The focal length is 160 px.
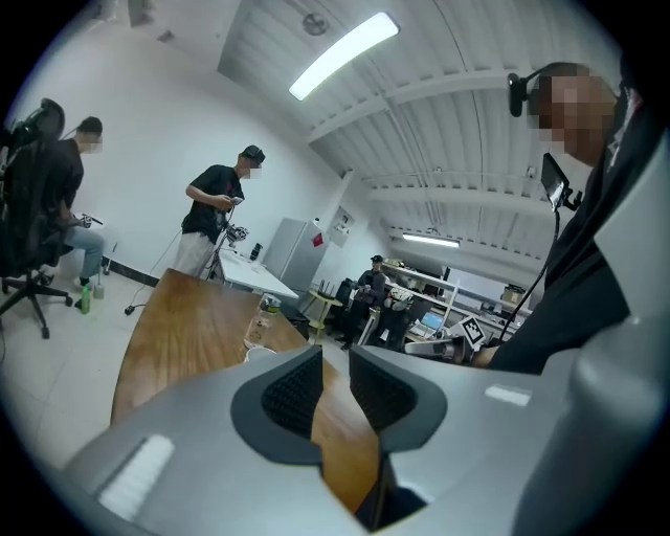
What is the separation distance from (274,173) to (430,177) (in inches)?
86.31

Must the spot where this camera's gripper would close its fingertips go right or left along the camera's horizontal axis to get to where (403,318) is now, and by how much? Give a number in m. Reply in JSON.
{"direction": "right", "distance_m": 0.939}

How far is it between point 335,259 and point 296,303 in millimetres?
1131

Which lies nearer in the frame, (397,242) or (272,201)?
(272,201)

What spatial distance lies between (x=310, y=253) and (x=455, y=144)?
2160 millimetres

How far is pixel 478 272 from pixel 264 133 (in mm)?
4880

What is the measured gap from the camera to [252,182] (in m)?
1.740

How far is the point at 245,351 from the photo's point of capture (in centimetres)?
39.9

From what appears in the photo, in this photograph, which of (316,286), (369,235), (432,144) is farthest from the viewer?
(369,235)

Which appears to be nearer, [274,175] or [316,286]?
[274,175]

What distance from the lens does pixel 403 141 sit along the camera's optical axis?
1.585m

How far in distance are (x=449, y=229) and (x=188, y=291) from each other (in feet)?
12.734

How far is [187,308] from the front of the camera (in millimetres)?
419

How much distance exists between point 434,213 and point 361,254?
166.7cm

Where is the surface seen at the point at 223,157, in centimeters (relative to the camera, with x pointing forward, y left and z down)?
(141.3, 129.3, -128.4)

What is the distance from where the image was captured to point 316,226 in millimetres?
1900

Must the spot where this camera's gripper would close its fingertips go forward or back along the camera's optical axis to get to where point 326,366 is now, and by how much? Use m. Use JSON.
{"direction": "forward", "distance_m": 0.406}

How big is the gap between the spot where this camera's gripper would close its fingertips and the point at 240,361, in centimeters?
40.3

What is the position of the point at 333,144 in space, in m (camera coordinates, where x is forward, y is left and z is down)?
(2.137, 0.005, -1.923)

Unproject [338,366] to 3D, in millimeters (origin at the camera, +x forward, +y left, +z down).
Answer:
(1840, -63, 1295)

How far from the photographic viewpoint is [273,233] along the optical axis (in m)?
2.107

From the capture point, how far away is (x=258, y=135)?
157.1 cm

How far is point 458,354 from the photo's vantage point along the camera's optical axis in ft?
0.837

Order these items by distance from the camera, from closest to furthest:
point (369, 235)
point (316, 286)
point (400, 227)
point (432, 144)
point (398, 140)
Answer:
1. point (432, 144)
2. point (398, 140)
3. point (316, 286)
4. point (369, 235)
5. point (400, 227)

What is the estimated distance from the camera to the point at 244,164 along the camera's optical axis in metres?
0.980

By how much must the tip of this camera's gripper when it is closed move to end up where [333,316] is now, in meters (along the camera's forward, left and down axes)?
(3.143, 0.015, 1.005)
